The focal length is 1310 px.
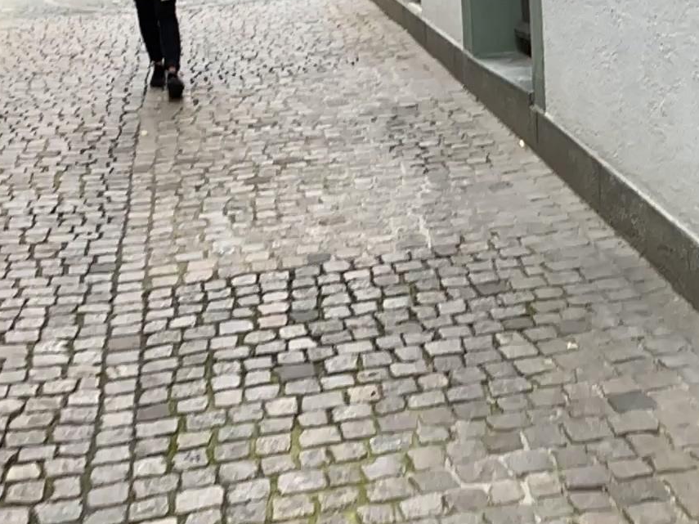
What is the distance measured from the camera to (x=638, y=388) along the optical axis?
10.3 ft

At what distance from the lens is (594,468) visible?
277 centimetres

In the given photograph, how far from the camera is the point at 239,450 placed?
3075mm

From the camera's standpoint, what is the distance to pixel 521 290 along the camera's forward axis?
12.7 ft

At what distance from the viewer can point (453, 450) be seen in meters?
2.94

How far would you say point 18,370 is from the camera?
3.66m

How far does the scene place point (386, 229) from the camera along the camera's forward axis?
4577 millimetres

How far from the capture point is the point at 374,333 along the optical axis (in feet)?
12.1
